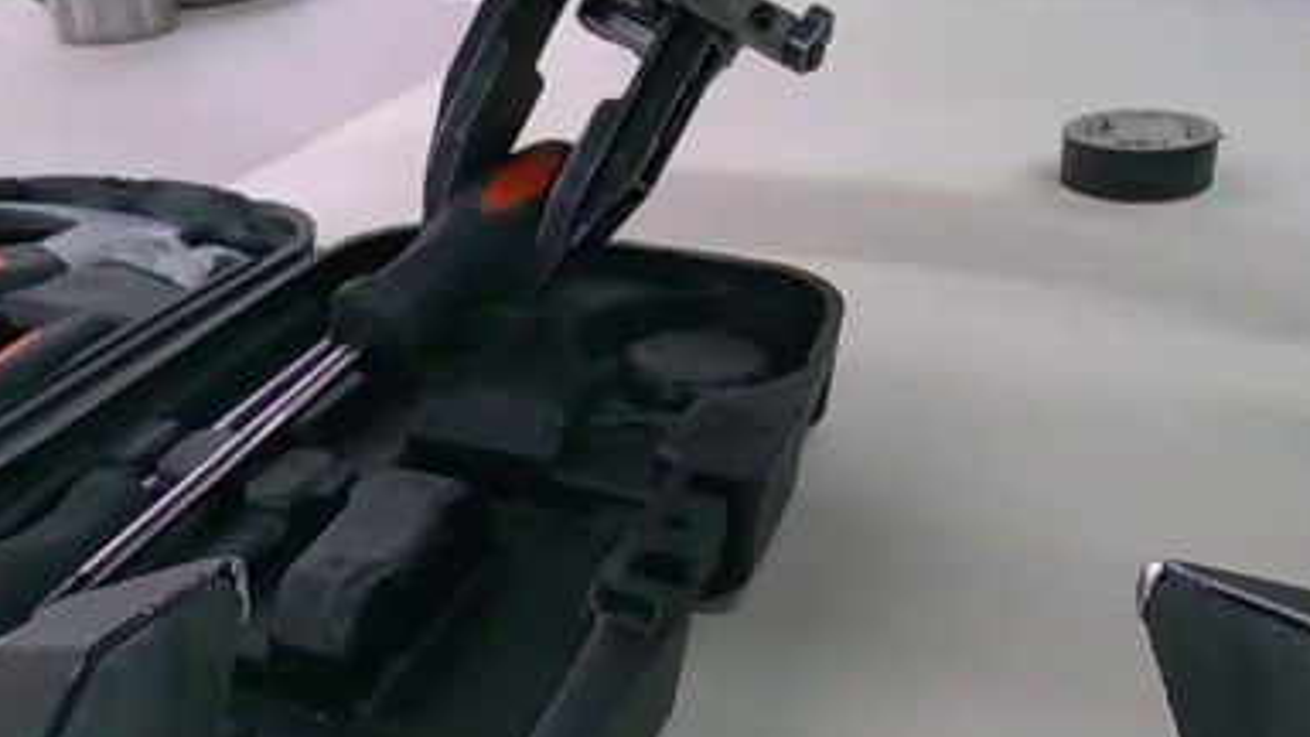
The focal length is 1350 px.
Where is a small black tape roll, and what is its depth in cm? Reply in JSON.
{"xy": [1141, 151], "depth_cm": 44.0}
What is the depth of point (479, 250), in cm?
28.9
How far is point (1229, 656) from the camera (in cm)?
9.0
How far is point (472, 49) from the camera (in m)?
0.29
